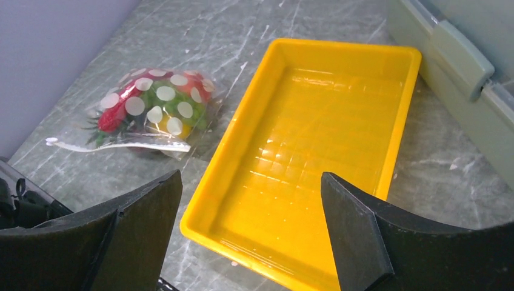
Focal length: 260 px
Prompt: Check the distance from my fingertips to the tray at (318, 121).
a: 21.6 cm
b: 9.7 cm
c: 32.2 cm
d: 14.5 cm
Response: c

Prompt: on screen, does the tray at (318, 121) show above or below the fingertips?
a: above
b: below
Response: a

